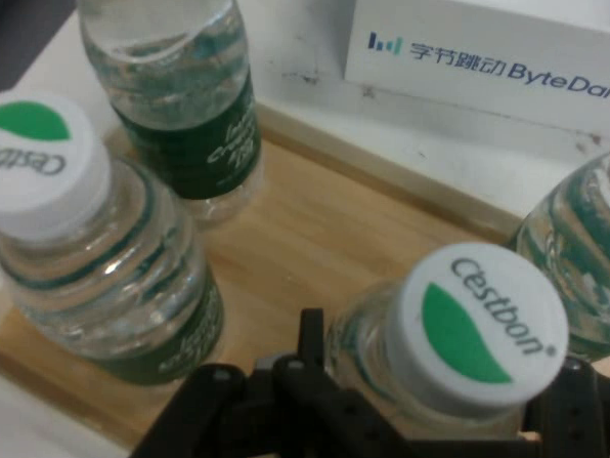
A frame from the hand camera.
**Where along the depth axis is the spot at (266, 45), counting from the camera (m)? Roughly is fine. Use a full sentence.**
The spot at (266, 45) is at a depth of 0.38m.

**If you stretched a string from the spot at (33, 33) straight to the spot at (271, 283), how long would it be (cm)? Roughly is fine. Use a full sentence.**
The distance from the spot at (33, 33) to the spot at (271, 283) is 38cm.

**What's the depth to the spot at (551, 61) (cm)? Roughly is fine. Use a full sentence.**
The spot at (551, 61) sits 31cm from the camera.

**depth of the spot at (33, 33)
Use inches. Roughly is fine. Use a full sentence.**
The estimated depth of the spot at (33, 33) from the camera is 21in.

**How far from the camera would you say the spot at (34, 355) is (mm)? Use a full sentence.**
The distance between the lens and the spot at (34, 355) is 300mm.

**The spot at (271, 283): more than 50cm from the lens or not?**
no

